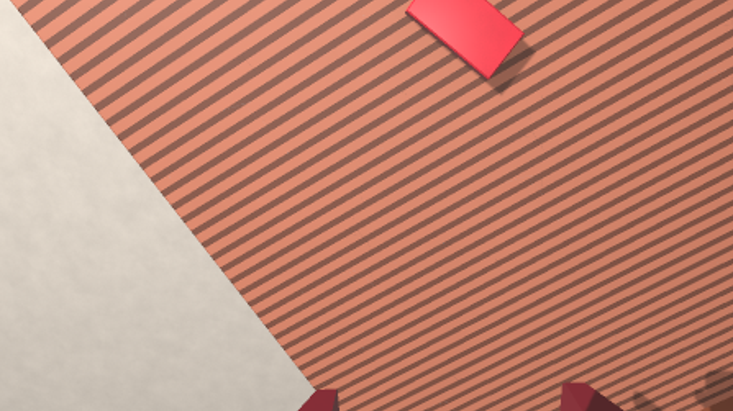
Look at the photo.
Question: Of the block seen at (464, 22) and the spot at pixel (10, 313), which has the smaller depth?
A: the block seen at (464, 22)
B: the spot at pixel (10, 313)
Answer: A

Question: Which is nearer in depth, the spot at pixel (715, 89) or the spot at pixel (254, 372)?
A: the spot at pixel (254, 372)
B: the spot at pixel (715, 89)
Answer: B

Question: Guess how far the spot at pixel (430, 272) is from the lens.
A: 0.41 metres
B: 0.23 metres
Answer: A

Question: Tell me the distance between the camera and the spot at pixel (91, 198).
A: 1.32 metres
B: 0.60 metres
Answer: A

